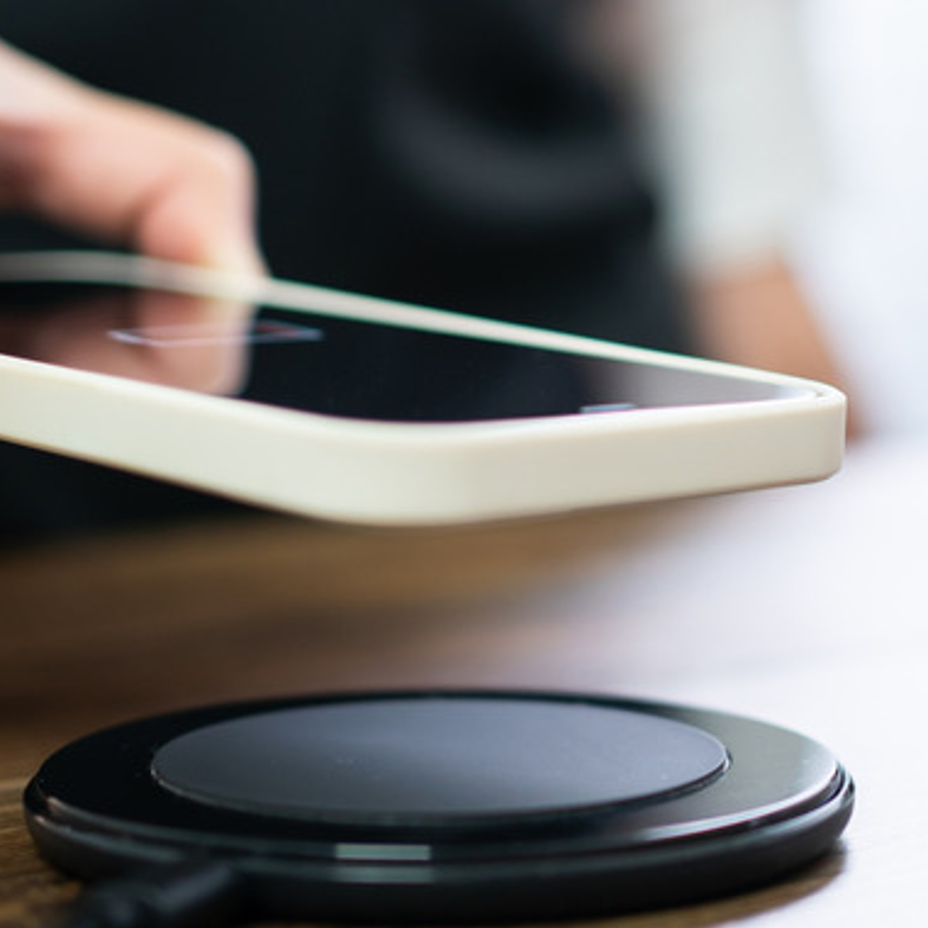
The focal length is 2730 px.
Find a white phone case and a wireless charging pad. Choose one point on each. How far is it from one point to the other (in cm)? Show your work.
White phone case: pixel (388, 451), depth ~ 29.2 cm
Wireless charging pad: pixel (449, 802), depth ~ 32.0 cm
Difference across the image ~ 4.1 cm
Depth difference = 32.0 - 29.2 = 2.8 cm
Straight-line distance = sqrt(difference across the image**2 + depth difference**2) = sqrt(4.1**2 + 2.8**2) = 5.0 cm
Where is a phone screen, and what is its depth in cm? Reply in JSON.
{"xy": [330, 361], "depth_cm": 36.5}
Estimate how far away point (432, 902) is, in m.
0.305
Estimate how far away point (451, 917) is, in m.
0.306
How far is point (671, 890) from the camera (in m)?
0.312
